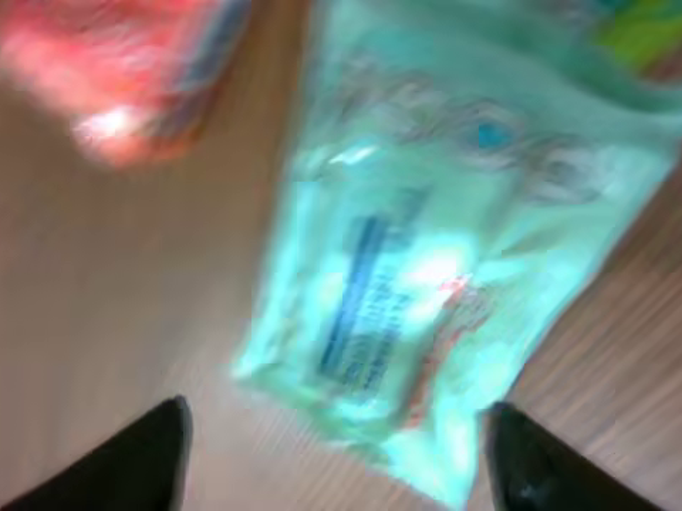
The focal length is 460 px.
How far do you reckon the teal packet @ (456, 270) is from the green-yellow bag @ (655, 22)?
Around 2.7 inches.
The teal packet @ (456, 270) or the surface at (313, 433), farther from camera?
The surface at (313, 433).
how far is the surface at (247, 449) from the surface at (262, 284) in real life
Around 3.0 inches.
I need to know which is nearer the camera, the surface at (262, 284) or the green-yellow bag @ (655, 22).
The green-yellow bag @ (655, 22).
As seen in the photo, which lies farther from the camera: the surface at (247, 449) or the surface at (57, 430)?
The surface at (57, 430).
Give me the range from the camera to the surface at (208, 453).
Around 7.9 inches.
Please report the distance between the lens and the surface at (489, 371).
Around 4.6 inches.
